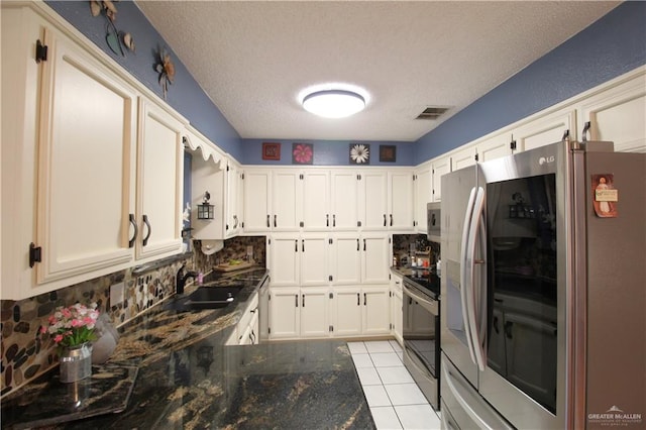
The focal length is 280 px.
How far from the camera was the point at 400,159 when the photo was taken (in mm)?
3824

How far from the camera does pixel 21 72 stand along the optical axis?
2.33 ft

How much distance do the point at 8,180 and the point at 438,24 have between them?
1820 millimetres

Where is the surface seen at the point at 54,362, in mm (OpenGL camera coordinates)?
(-1124, -618, -1166)

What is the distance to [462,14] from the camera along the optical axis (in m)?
1.38

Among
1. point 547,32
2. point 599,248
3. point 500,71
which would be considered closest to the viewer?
point 599,248

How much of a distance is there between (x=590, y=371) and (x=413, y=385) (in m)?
1.99

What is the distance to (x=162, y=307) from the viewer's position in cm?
204

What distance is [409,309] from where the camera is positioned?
2906 millimetres

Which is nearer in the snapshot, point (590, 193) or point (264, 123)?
point (590, 193)

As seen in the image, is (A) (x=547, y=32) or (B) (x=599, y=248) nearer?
(B) (x=599, y=248)

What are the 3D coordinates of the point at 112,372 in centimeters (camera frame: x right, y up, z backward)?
(-87, -66, -116)

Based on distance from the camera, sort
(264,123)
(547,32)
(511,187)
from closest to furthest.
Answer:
(511,187) → (547,32) → (264,123)

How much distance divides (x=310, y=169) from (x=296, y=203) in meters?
0.48

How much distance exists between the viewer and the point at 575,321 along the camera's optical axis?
1.02 m

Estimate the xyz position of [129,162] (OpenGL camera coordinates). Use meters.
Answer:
(-0.76, 0.21, -1.09)

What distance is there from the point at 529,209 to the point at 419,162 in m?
2.61

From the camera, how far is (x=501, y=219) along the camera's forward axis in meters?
1.31

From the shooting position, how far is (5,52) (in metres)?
0.70

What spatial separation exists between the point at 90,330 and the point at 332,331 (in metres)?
2.88

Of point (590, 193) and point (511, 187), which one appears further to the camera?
point (511, 187)

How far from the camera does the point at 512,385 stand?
1.26 meters

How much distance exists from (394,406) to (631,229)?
217cm
